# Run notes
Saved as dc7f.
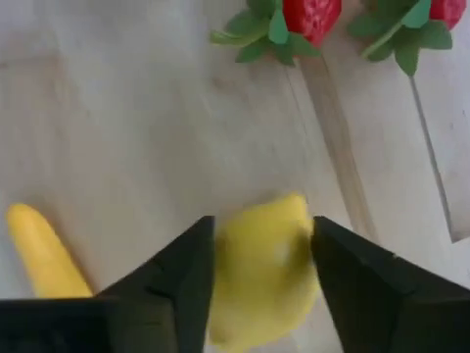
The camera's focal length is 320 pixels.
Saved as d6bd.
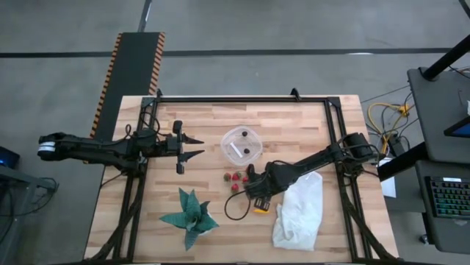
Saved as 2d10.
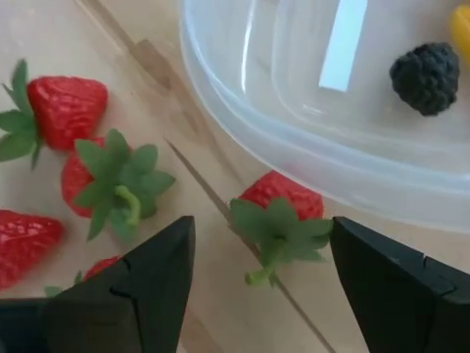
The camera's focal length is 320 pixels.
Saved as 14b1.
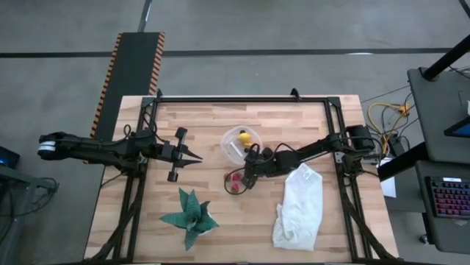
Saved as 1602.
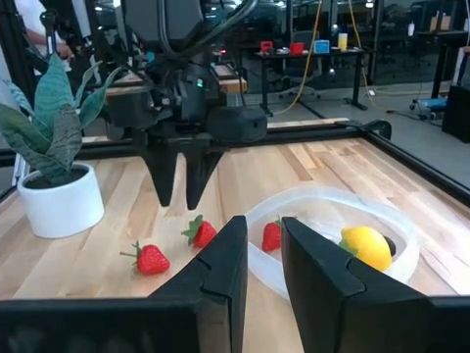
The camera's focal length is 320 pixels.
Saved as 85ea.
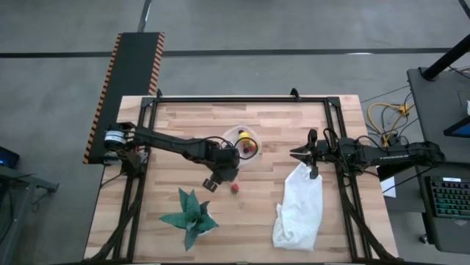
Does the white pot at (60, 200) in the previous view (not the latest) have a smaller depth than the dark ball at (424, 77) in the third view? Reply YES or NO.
NO
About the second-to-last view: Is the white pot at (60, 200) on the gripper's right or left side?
left
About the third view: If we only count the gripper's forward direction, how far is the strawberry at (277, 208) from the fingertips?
0.7 cm
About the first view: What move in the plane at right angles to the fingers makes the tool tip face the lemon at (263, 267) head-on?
0.4 cm left; 0.9 cm down
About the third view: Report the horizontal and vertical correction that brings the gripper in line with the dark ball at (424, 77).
5.6 cm right; 4.9 cm up
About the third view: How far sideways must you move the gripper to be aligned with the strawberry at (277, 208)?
0.2 cm right
